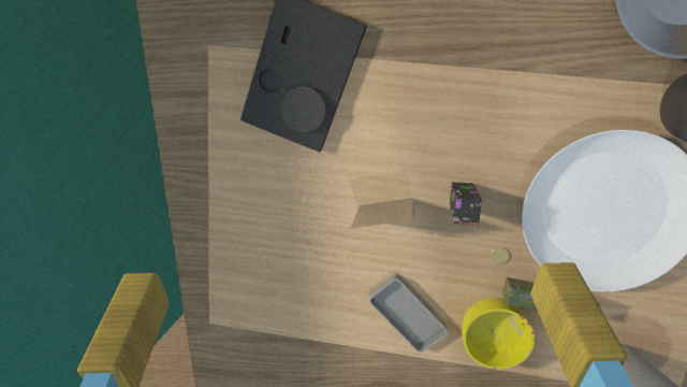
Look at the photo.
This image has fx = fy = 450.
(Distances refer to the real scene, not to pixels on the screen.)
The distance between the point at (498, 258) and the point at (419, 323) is 5.0 in.
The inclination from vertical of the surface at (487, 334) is 90 degrees.
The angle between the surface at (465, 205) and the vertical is 89 degrees.
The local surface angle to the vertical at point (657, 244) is 60 degrees.
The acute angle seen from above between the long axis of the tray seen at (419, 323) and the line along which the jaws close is 48 degrees.
